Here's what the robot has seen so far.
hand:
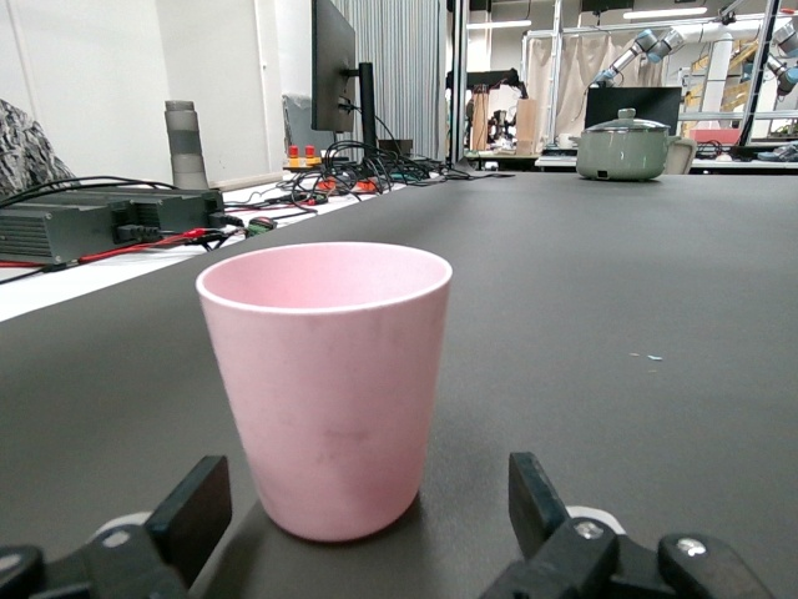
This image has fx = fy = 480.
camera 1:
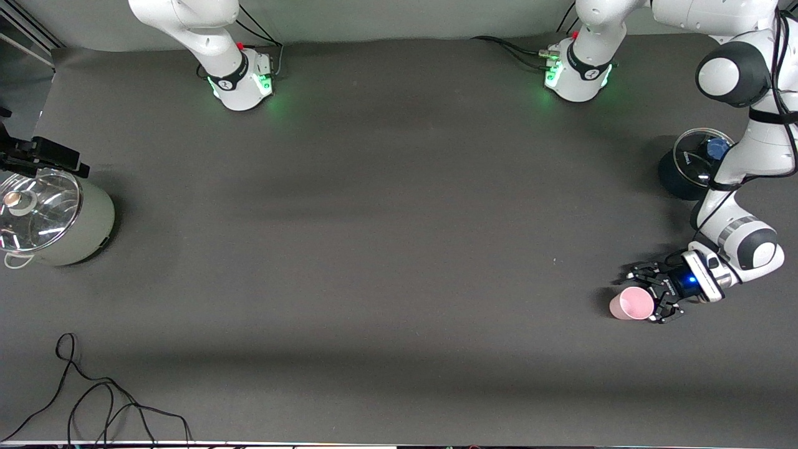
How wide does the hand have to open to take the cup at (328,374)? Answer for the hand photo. 6.1 centimeters
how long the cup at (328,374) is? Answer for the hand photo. 10.1 centimeters
